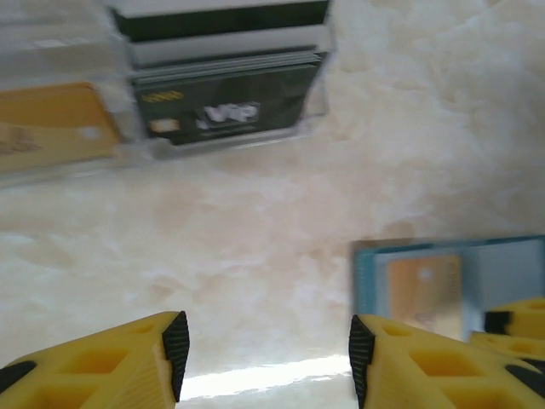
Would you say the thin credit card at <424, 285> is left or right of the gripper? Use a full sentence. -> Relative to the gripper, the thin credit card at <424, 285> is on the right.
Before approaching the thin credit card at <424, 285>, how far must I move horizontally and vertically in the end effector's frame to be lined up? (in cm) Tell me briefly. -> Shift 10.0 cm to the right and 6.8 cm down.
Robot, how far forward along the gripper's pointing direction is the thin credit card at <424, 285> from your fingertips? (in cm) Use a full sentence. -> Measured along the approach axis, the fingertips are short of the thin credit card at <424, 285> by 10.3 cm.
